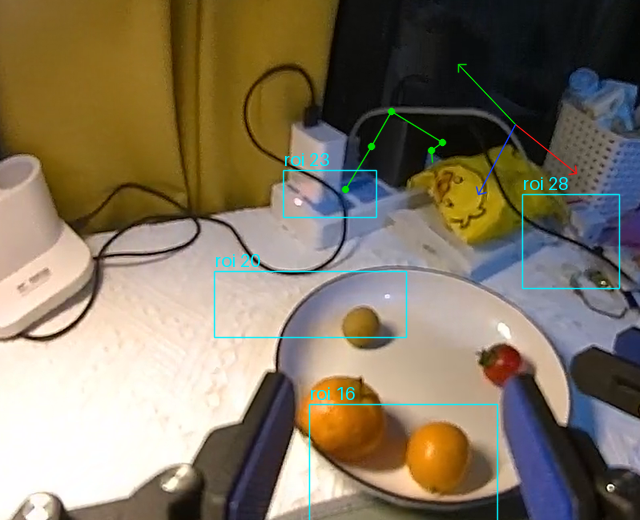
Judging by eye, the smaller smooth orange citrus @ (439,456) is 223 mm from the camera.
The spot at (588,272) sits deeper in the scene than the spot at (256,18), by 80 mm.
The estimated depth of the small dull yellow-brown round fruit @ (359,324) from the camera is 305 mm.
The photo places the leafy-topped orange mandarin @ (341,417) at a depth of 230 mm.
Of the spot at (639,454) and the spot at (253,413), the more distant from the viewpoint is the spot at (639,454).
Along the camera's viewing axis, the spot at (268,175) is 422 mm out.
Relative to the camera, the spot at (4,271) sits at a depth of 303 mm.
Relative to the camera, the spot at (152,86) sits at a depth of 321 mm.
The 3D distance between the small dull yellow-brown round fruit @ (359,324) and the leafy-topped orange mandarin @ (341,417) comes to 85 mm.
